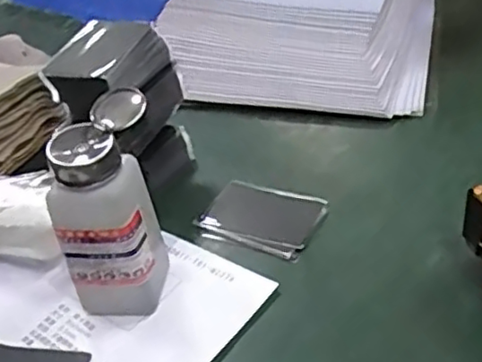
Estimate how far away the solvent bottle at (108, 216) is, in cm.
41.6
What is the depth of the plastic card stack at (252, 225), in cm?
49.6
